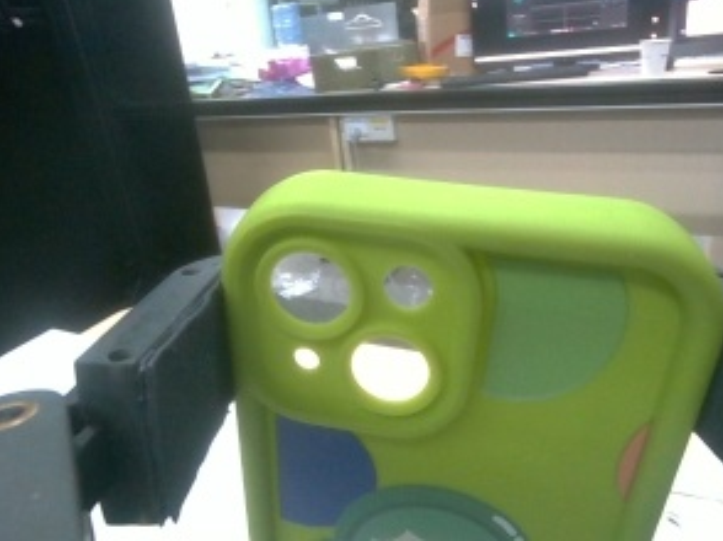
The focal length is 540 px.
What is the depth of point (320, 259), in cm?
7.1
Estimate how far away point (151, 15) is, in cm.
128.7
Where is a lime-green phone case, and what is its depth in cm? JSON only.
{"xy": [475, 328], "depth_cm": 7.0}
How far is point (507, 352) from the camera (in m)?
0.072
